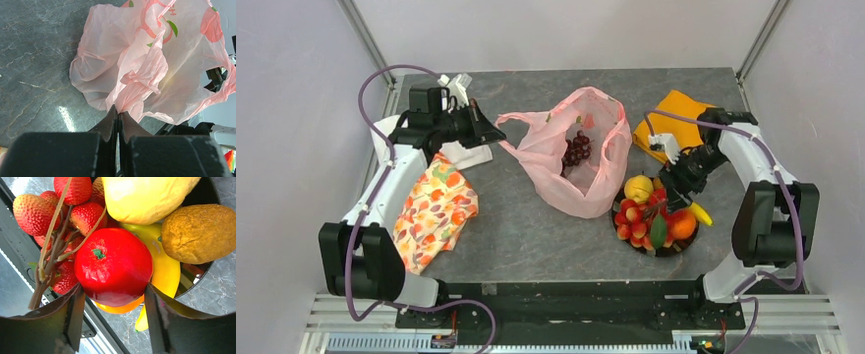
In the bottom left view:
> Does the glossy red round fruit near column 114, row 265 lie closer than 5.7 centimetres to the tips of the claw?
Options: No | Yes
Yes
